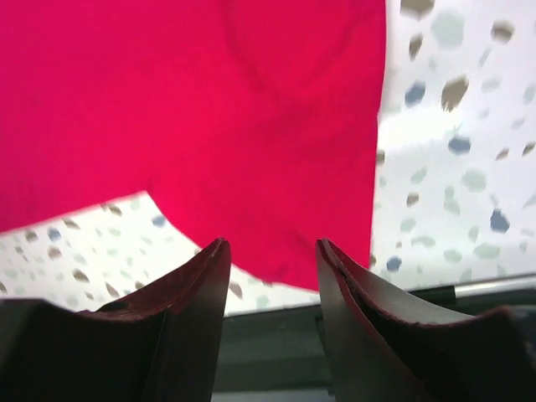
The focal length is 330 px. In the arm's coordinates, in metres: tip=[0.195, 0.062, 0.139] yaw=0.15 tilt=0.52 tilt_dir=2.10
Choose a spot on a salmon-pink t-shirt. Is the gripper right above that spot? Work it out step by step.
Salmon-pink t-shirt: pixel (231, 109)
Where the gripper would land: (307, 166)
Error right in the image ≈ -0.062 m
Error up in the image ≈ 0.045 m
Image right, in the arm's axes = (cos(yaw), sin(yaw)) = (cos(0.15), sin(0.15)) = (0.989, 0.149)
Image up, in the arm's axes = (-sin(yaw), cos(yaw)) = (-0.149, 0.989)
Move = error right × image right + error up × image up = -0.062 × (0.989, 0.149) + 0.045 × (-0.149, 0.989) = (-0.068, 0.035) m
Target = tip + move = (0.195, 0.062) + (-0.068, 0.035) = (0.127, 0.097) m
Distance to move = √((-0.068)² + 0.035²) = 0.076 m
Lined up (within 0.02 m)? 0.076 ≥ 0.02, so no
